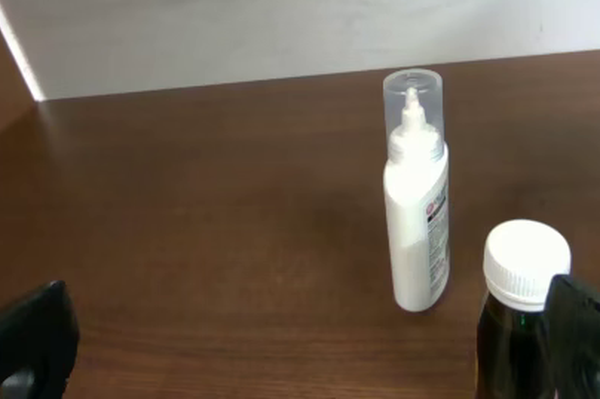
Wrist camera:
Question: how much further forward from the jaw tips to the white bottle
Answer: 0.142 meters

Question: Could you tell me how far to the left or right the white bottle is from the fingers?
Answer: right by 0.053 meters

